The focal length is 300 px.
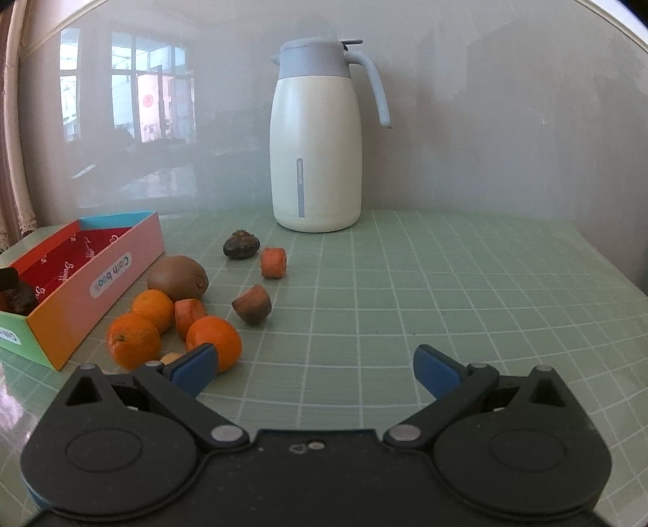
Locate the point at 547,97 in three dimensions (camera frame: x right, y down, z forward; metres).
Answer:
(0.429, -0.334, 0.365)

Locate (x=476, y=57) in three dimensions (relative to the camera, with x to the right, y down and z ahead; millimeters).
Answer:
(271, -373, 360)

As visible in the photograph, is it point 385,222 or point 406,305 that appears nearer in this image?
point 406,305

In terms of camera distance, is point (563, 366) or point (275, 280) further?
point (275, 280)

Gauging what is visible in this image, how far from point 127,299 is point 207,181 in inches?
12.30

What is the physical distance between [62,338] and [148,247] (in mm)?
172

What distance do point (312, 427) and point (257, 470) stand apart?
0.415ft

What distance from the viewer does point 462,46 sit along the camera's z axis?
1.166 feet

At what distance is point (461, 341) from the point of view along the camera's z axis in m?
0.218

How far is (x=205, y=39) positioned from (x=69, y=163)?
0.443m

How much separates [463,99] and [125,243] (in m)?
0.539

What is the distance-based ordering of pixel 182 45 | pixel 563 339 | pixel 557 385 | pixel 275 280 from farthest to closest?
pixel 182 45 > pixel 275 280 > pixel 563 339 > pixel 557 385

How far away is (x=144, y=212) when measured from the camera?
351 millimetres

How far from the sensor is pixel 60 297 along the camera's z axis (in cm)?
18.6

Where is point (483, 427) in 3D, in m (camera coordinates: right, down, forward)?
(0.037, 0.034, 0.054)

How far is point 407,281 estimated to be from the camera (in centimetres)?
30.1

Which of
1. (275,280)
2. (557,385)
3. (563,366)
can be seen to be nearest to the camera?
(557,385)

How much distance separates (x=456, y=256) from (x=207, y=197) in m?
0.441

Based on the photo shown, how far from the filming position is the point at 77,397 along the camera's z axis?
6.2 centimetres

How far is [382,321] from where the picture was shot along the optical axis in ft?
0.809

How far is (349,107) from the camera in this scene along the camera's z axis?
1.131 ft

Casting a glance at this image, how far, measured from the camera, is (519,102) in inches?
15.12
